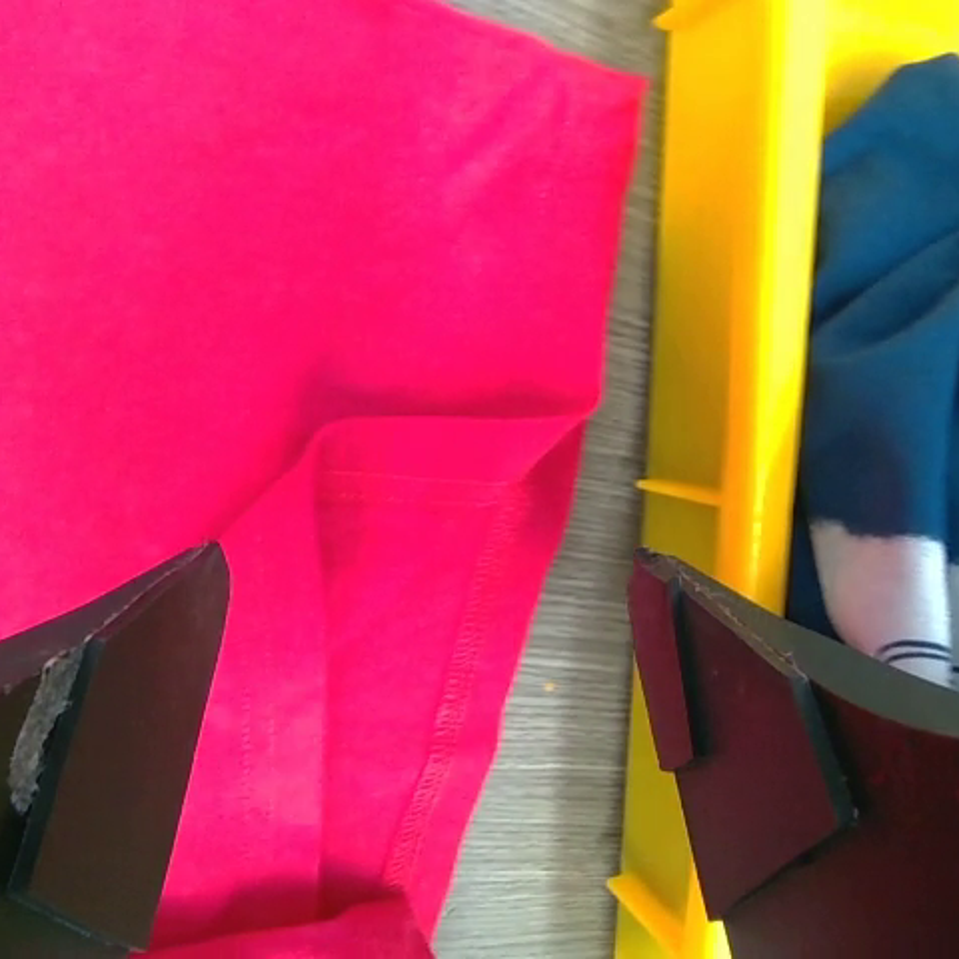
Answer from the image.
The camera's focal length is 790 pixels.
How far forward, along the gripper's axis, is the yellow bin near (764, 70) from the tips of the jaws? approximately 3.8 inches
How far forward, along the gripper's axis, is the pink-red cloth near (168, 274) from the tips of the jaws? approximately 2.8 inches
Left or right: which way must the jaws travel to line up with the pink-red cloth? left
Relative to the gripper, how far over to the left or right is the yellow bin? right 2.9 inches
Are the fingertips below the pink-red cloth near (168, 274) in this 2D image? yes
